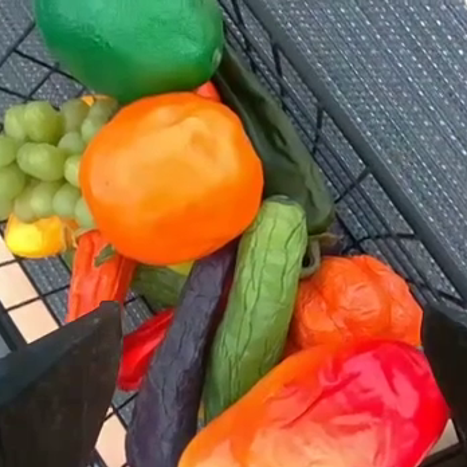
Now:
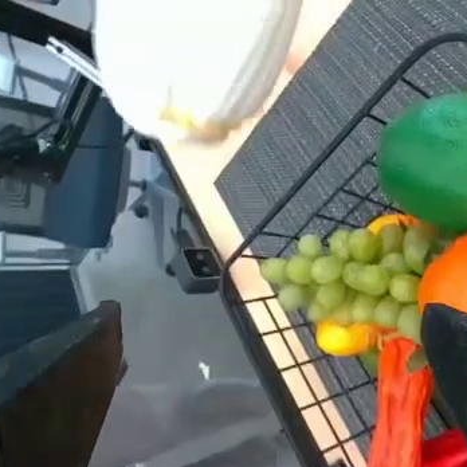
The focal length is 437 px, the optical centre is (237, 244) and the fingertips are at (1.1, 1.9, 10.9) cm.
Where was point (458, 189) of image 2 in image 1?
[115, 44]
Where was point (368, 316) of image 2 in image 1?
[47, 207]
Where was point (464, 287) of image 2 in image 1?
[118, 160]
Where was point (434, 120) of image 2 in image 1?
out of view
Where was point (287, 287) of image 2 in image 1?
out of view
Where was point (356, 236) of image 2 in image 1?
[31, 111]
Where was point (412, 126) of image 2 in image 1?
out of view
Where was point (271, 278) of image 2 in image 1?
out of view
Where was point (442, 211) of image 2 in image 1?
[109, 75]
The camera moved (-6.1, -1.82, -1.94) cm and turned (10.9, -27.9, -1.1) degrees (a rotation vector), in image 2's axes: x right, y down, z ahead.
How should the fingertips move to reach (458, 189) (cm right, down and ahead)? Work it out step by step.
In image 1: (115, 44)
Lens distortion: small
Corrected for the turn = (115, 44) rotated by (-10.9, 27.9, 1.1) degrees = (337, 140)
Parallax in x = 337 - 458 = -121 px
Pixels from centre = 337 - 237 = 100 px
Depth = (focal length · move right - pixels from centre · move ahead) / parallax = (437 · (-6.1) - 100 · (-1.94)) / (-121) = (-2665.7 - (-194)) / (-121) = -2471.7 / (-121) = 20.4 cm
Right of the camera = (x - centre x) · depth / focal length = (458 - 237) · 20.4 / 437 = 10.3 cm
Down from the camera = (y - centre y) · depth / focal length = (189 - 244) · 20.4 / 437 = -2.6 cm
From the fingertips = (right, down, depth) - fingertips = (10.3, -2.6, 20.4) - (1.1, 1.9, 10.9) = (9.2, -4.5, 9.5) cm
Would closing now pinch that exact spot? no
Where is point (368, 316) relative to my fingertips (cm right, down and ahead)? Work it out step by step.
In image 1: (47, 207)
Lens distortion: small
Corrected for the turn = (47, 207) rotated by (-10.9, 27.9, 1.1) degrees = (271, 290)
Parallax in x = 271 - 368 = -97 px
Pixels from centre = 271 - 237 = 34 px
Depth = (focal length · move right - pixels from centre · move ahead) / parallax = (437 · (-6.1) - 34 · (-1.94)) / (-97) = (-2665.7 - (-65.96)) / (-97) = -2599.74 / (-97) = 26.8 cm
Right of the camera = (x - centre x) · depth / focal length = (368 - 237) · 26.8 / 437 = 8.0 cm
Down from the camera = (y - centre y) · depth / focal length = (316 - 244) · 26.8 / 437 = 4.4 cm
From the fingertips = (right, down, depth) - fingertips = (8.0, 4.4, 26.8) - (1.1, 1.9, 10.9) = (6.9, 2.5, 15.9) cm
Would closing now pinch that exact spot? no
